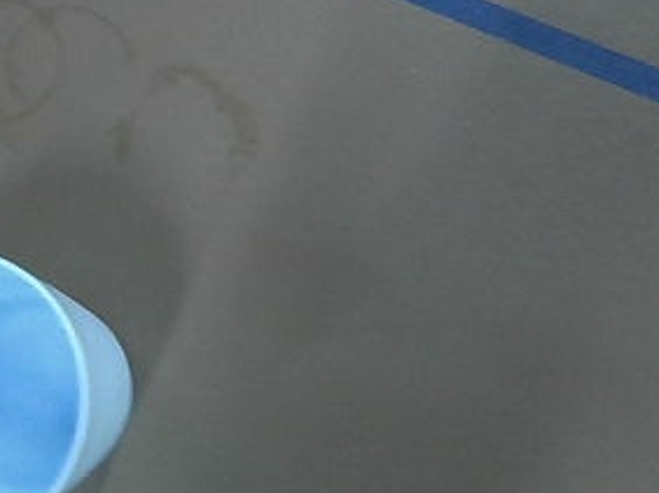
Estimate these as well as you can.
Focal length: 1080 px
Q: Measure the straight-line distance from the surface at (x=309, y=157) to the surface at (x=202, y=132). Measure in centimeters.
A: 3.7 centimeters
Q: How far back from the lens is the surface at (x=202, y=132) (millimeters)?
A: 356 millimeters
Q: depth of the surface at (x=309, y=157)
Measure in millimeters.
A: 352 millimeters
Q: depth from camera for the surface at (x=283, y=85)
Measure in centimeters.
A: 35.5 centimeters
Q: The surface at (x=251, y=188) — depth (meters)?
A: 0.353 meters
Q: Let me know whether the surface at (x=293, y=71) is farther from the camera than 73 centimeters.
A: no
